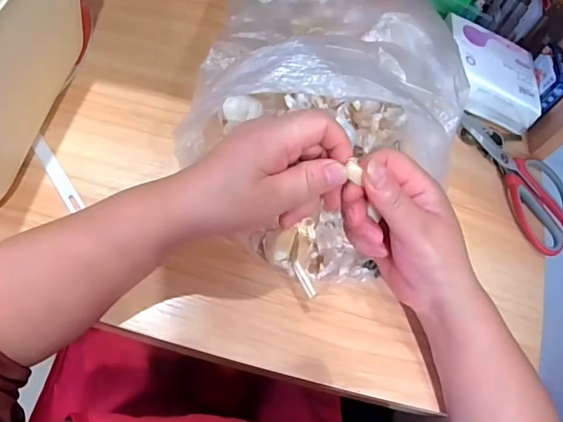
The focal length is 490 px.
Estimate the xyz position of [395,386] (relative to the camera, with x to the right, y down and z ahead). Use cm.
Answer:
(9.6, 13.5, 36.9)

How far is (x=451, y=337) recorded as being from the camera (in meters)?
0.33

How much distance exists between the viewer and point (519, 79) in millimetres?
454

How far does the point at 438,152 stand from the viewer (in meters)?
0.36

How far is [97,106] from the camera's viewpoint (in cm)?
40.1

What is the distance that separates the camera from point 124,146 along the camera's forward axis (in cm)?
39.2

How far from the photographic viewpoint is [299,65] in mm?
304

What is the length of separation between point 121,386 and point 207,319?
25.4cm

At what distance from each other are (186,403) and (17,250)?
0.44m

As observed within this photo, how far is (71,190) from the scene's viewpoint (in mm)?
366

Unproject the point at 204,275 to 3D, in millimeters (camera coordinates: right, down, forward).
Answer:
(-58, 49, 367)

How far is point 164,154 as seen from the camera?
39.7cm

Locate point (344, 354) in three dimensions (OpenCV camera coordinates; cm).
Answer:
(5.2, 10.9, 36.9)

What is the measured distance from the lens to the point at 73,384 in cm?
52.3
